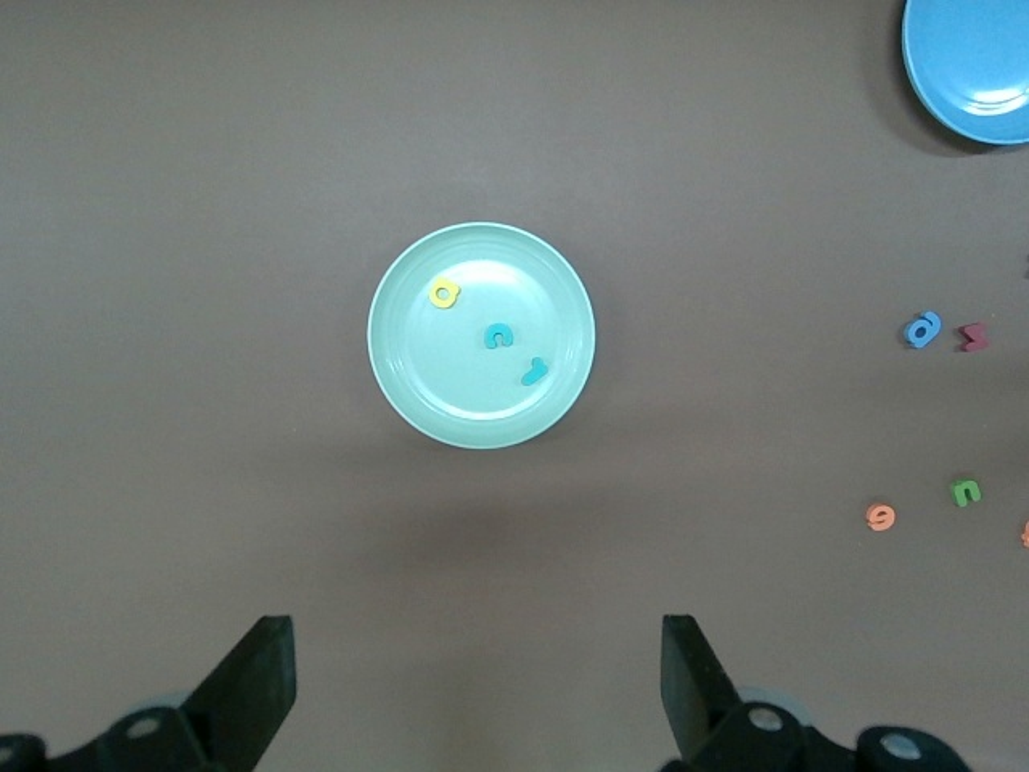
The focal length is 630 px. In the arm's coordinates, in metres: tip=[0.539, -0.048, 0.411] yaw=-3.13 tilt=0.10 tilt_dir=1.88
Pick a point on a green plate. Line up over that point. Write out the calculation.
Green plate: pixel (470, 386)
Spot straight below the gripper: (494, 379)
Offset right in the image ≈ -0.022 m
Offset up in the image ≈ -0.006 m
Image right, in the arm's axes = (cos(yaw), sin(yaw)) = (cos(-3.13), sin(-3.13)) = (-1.000, -0.012)
Image up, in the arm's axes = (-sin(yaw), cos(yaw)) = (0.012, -1.000)
Move = offset right × image right + offset up × image up = -0.022 × (-1.000, -0.012) + (-0.006) × (0.012, -1.000) = (0.022, 0.006) m
Target = tip + move = (0.539, -0.048) + (0.022, 0.006) = (0.561, -0.042) m
Distance to move = √(0.022² + 0.006²) = 0.023 m
Lined up already (within 0.02 m)? 0.023 ≥ 0.02, so no
